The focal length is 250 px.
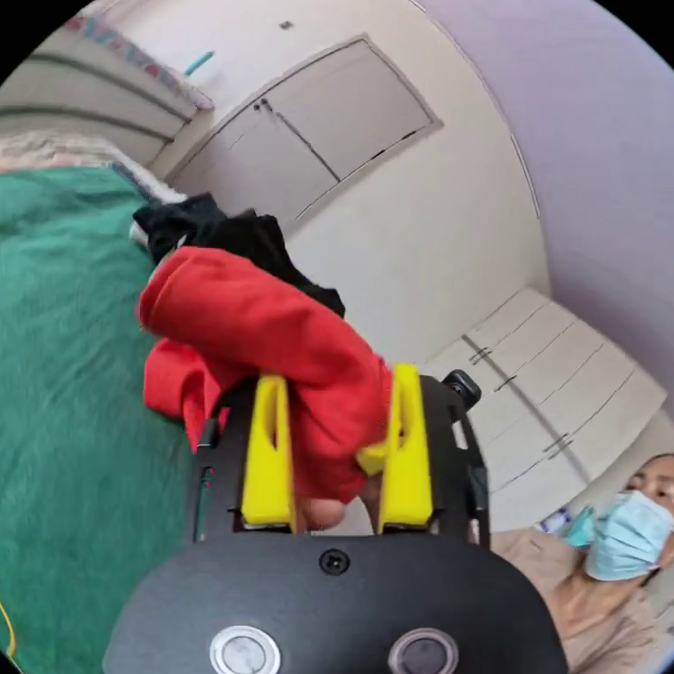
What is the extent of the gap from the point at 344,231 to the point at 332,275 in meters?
0.539

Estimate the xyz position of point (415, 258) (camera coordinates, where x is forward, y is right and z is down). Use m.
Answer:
(3.027, 0.966, -1.005)

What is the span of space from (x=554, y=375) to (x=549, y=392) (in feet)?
0.861

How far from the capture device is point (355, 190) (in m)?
2.500

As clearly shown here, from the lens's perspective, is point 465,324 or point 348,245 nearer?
point 348,245

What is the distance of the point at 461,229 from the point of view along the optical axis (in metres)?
2.883

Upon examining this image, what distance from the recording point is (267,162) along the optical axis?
2203mm

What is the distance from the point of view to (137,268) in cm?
38.5

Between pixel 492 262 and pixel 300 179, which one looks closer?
pixel 300 179

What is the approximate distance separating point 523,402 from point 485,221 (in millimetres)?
2390

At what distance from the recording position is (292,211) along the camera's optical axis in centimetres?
252.0

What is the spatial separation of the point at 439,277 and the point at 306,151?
2.256 m

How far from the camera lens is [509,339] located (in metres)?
3.255

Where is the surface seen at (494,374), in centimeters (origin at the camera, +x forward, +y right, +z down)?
(310.6, 220.8, 47.6)

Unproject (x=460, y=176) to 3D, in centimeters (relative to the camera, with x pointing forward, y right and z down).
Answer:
(251.3, 143.8, -196.2)

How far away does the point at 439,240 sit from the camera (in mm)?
2934

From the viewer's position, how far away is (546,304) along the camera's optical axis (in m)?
3.120

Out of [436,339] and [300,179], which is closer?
[300,179]

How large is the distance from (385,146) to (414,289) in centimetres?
179.5

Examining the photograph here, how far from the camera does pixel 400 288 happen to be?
10.564ft

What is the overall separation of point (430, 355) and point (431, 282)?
1.300 metres
